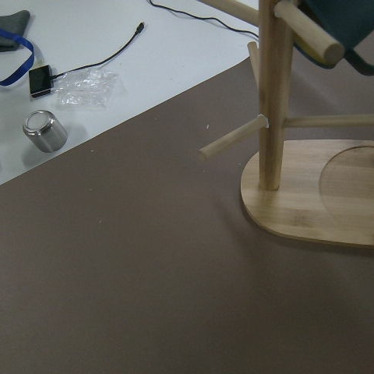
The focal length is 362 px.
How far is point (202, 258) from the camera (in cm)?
40.4
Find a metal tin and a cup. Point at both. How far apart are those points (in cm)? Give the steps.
Metal tin: at (45, 130), depth ≈ 59.6 cm
Cup: at (350, 23), depth ≈ 23.6 cm
Gap across the image ≈ 36.3 cm
Depth gap = 59.6 - 23.6 = 36.0 cm
Straight-line distance = √(gap across the image² + depth gap²) = √(36.3² + 36.0²) = 51.1 cm
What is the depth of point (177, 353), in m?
0.360
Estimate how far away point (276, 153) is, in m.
0.358
